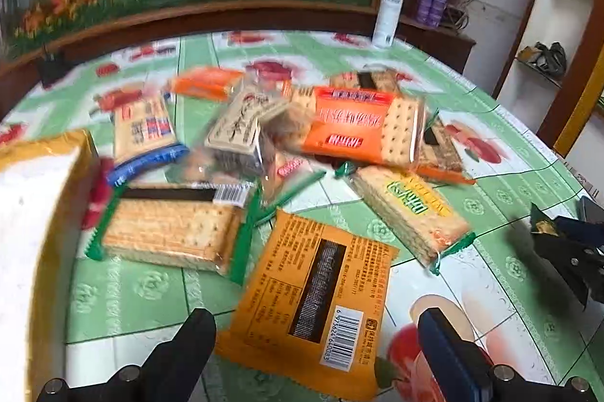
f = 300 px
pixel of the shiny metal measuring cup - not found
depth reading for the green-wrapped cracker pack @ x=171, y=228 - 14.3 cm
